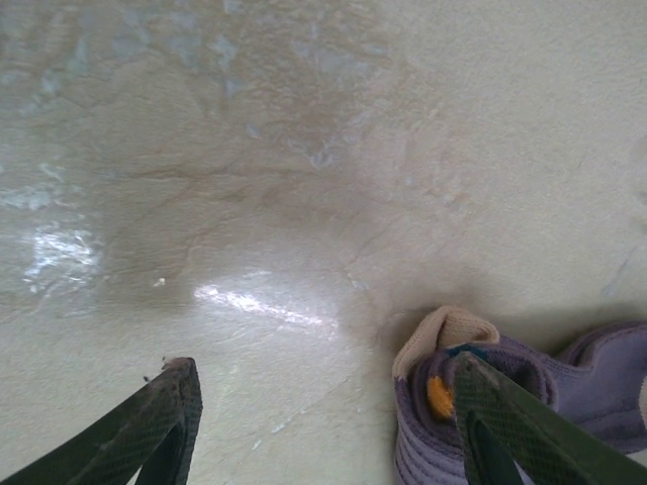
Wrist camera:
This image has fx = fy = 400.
The spot at (539, 53) appears at a camera distance of 0.124 meters.
The spot at (463, 196) appears at a camera distance of 0.134 meters.
The spot at (239, 83) appears at a camera distance of 0.100 meters.
The spot at (25, 80) appears at a camera distance of 0.086 meters.
The spot at (389, 167) appears at a camera distance of 0.121 meters.
